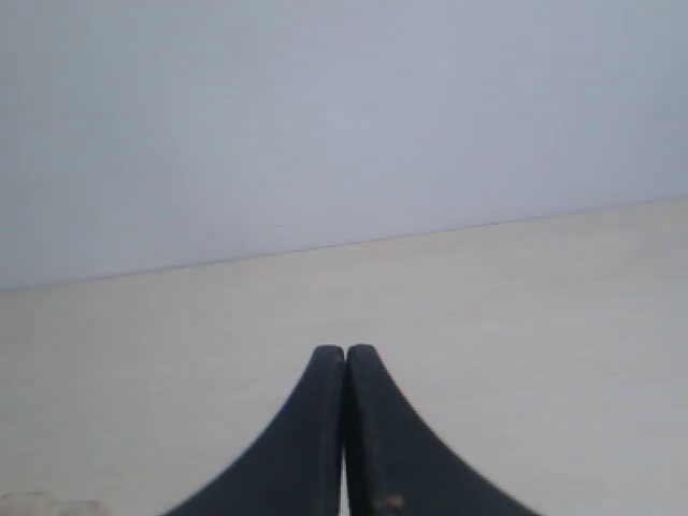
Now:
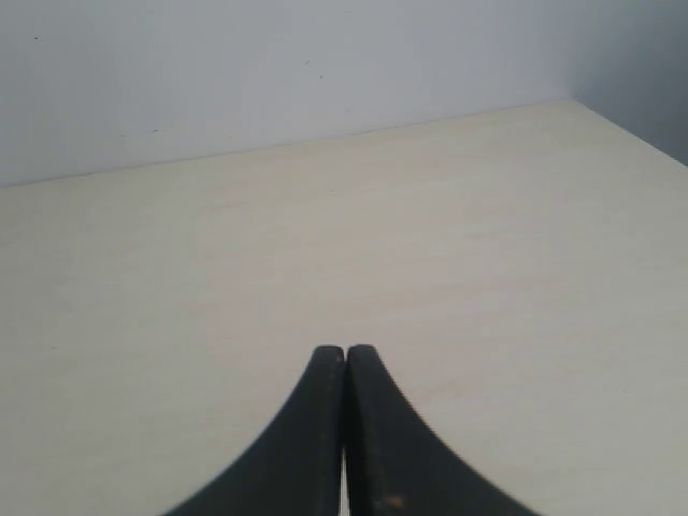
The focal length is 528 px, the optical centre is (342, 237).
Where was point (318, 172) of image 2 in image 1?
[433, 293]
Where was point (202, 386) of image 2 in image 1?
out of view
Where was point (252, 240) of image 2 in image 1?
hidden
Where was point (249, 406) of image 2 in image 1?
out of view
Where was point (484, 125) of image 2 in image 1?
[612, 233]
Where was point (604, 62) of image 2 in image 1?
out of view
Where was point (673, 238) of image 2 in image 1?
out of view
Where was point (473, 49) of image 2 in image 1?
[605, 159]
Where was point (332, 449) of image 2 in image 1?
on the gripper
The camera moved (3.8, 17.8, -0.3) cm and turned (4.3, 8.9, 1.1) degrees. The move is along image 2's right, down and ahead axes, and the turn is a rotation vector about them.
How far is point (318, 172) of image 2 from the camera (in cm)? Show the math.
In image 1: (433, 293)
Lens distortion: small
With the camera's turn undone = (433, 293) rotated by (-4.3, -8.9, -1.1) degrees = (352, 331)
Parallax in y = 331 − 172 = 159 px
Pixels from centre = 331 − 237 = 94 px
Depth = (focal length × move down − pixels from centre × move ahead) ÷ parallax = (528 × 17.8 − 94 × (-0.3)) ÷ 159 = (9398.4 − (-28.2)) ÷ 159 = 9426.6 ÷ 159 = 59.3 cm
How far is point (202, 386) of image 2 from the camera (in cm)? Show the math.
In image 1: out of view, so can't triangulate
Depth by eye ≈ 35.0 cm
